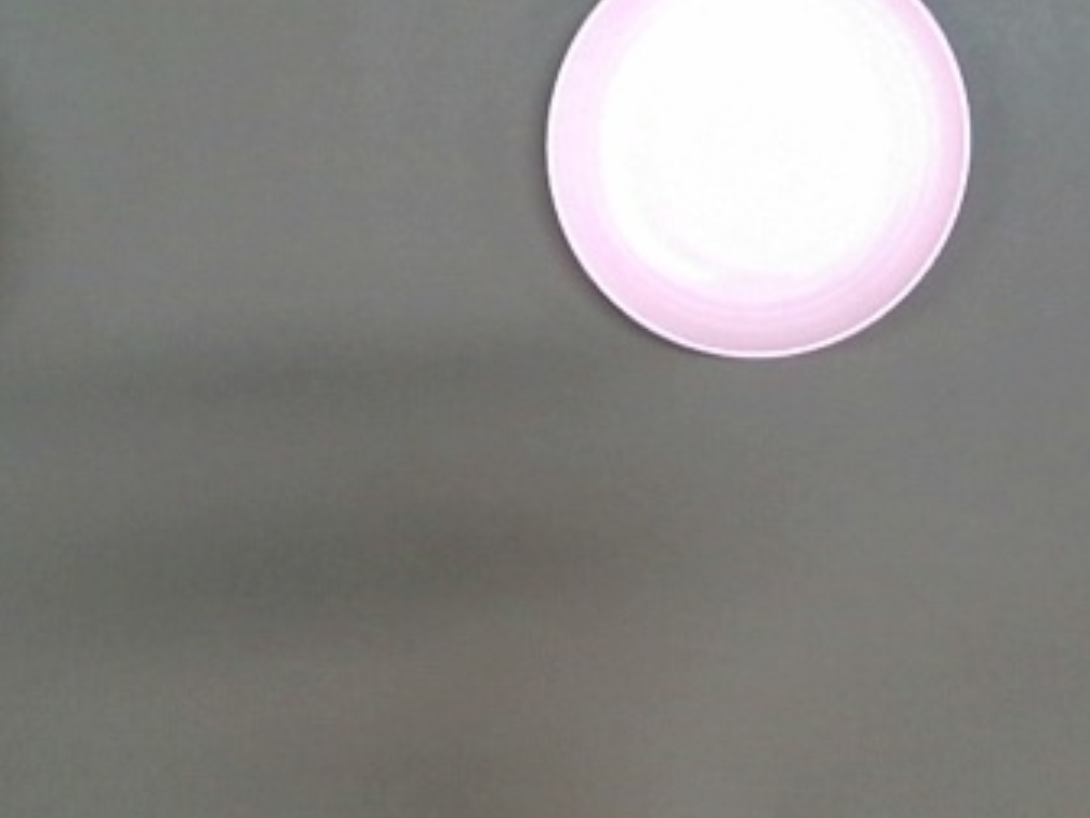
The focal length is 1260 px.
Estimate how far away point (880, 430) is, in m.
0.634
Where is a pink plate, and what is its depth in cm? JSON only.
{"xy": [760, 131], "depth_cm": 59.6}
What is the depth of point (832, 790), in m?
0.677
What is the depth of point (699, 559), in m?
0.650
